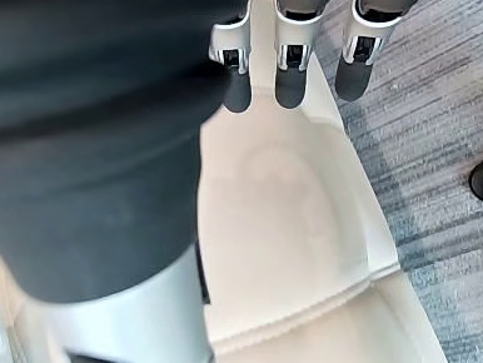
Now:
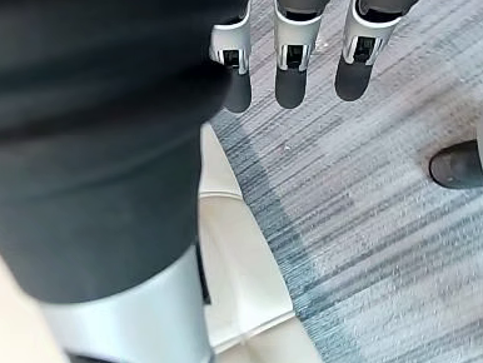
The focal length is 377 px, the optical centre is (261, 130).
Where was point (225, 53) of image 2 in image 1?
on the gripper
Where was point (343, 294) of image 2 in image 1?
[446, 253]
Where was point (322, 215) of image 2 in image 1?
[433, 166]
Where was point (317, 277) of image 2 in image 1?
[417, 231]
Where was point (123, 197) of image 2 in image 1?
on the gripper
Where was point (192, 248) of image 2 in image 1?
on the gripper
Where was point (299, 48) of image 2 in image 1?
on the gripper
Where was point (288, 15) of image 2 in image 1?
on the gripper
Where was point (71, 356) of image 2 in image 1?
on the gripper
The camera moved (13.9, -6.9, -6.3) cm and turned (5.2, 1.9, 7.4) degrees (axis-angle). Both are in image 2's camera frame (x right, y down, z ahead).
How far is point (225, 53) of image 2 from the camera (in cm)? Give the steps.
Match in image 1: it moves with the camera, so can't triangulate
Estimated depth ≈ 14.2 cm
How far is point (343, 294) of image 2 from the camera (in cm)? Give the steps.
Match in image 1: (446, 253)
Lens distortion: small
With the camera's turn undone = (446, 253) rotated by (-5.2, -1.9, -7.4) degrees = (453, 265)
Shift in x = 453 − 343 = 110 px
Pixels from centre = 453 − 261 = 192 px
Depth = (focal length × move right − pixels from centre × move ahead) / shift = (377 × 13.9 − 192 × (-6.3)) / 110 = (5240.3 − (-1209.6)) / 110 = 6449.9 / 110 = 58.6 cm
